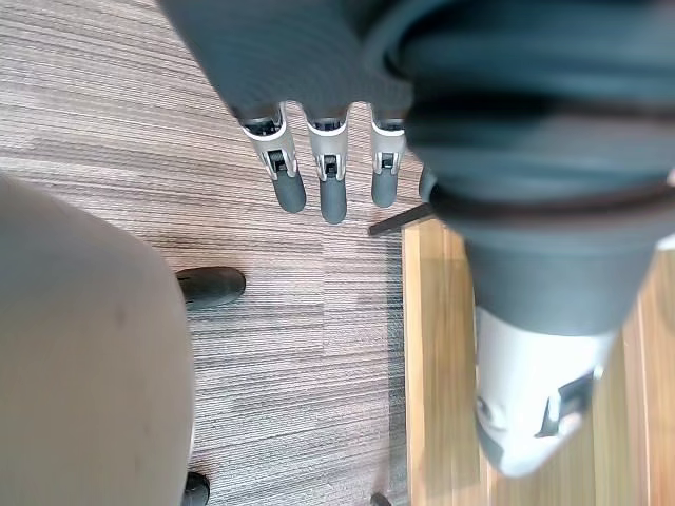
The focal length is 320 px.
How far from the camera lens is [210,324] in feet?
1.697

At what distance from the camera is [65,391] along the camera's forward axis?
10.1 centimetres

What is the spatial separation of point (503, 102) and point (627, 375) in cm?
34.0

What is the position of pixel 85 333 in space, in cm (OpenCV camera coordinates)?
(-9.5, 2.6, 11.5)

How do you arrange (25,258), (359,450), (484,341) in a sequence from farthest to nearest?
(359,450) → (25,258) → (484,341)

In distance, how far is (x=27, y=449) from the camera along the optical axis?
0.280ft

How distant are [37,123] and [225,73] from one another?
22.61 inches

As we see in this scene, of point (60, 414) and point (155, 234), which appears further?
point (155, 234)

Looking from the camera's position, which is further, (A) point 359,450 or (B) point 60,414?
(A) point 359,450

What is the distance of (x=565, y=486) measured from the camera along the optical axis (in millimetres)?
363

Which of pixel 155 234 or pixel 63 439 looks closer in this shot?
pixel 63 439

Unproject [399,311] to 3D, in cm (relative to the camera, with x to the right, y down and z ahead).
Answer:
(11.1, 10.5, 66.8)

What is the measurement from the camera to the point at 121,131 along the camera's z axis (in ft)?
1.586

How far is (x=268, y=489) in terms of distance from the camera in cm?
53.8

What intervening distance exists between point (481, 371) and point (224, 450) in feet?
1.846

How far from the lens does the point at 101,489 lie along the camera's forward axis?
0.105 meters

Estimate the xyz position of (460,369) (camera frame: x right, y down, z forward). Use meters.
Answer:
(0.205, 0.194, 0.572)

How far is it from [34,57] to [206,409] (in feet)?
1.891

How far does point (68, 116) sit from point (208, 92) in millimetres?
203

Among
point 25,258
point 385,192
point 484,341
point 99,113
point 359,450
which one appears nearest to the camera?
point 484,341

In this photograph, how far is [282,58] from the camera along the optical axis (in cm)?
6.4

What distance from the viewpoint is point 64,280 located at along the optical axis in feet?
0.380

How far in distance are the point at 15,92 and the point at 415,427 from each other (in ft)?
2.592
